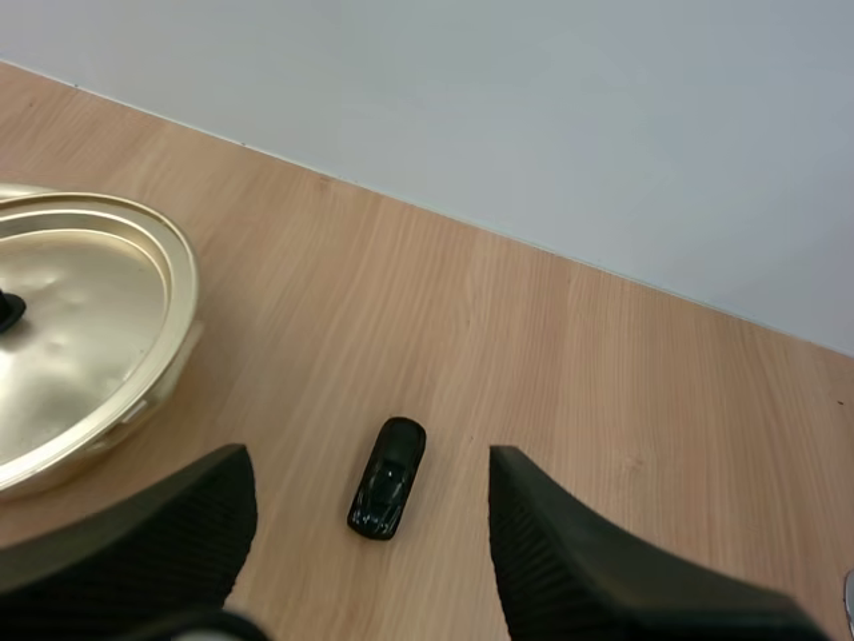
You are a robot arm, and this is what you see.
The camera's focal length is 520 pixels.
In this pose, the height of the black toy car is 2.1 cm.
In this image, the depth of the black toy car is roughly 27.7 cm.
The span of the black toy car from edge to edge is 2.7 cm.
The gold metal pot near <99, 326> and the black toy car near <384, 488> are 16.0 cm apart.
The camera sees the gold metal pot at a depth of 23.6 cm.
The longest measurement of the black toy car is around 6.7 cm.
